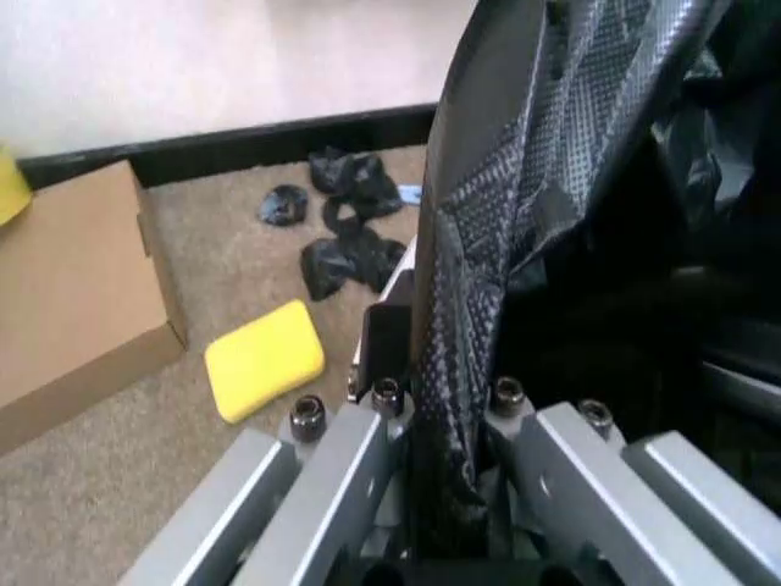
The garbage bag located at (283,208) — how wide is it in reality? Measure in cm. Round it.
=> 6 cm
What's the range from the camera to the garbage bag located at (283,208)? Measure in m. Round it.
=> 0.53 m
